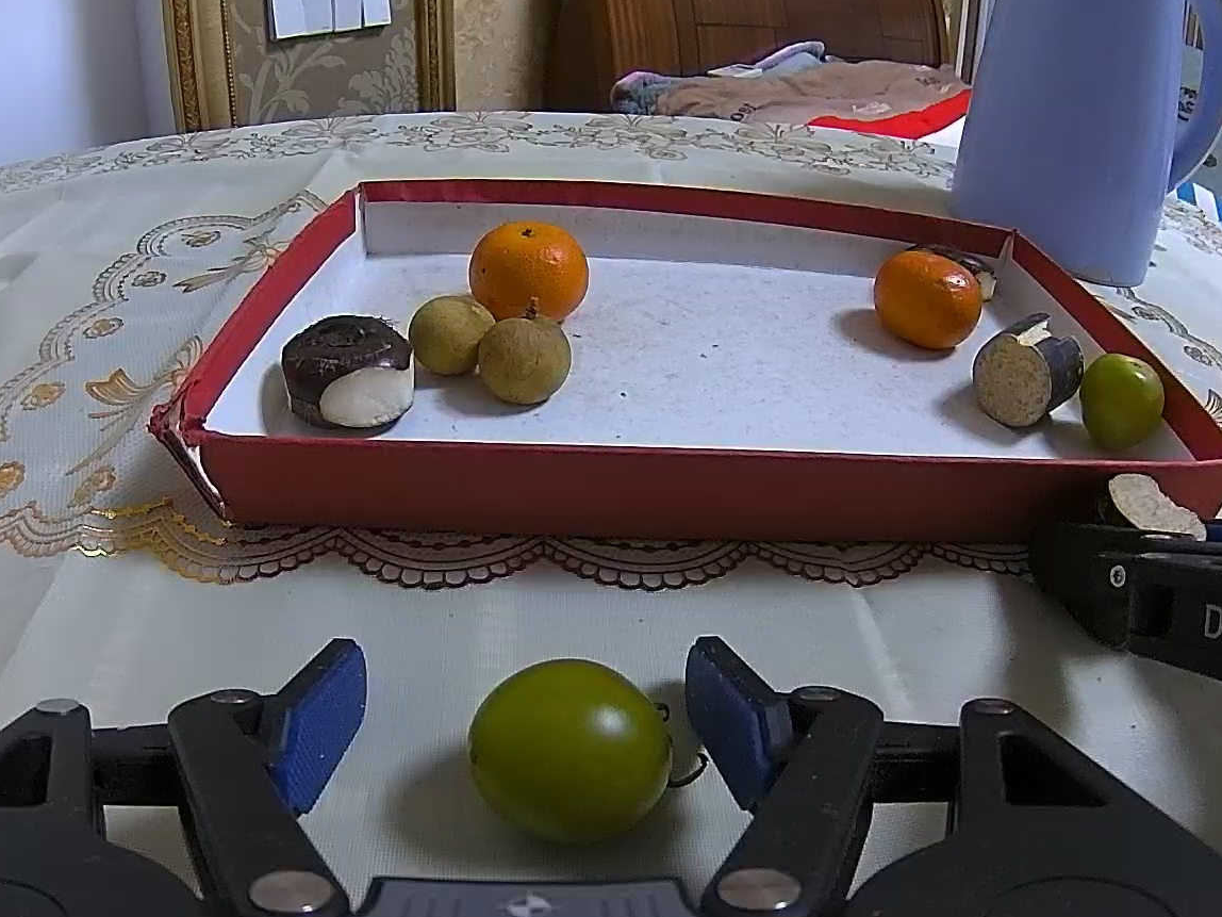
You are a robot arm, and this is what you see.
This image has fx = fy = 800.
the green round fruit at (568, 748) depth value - 0.12 metres.
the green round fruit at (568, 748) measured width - 0.03 metres.
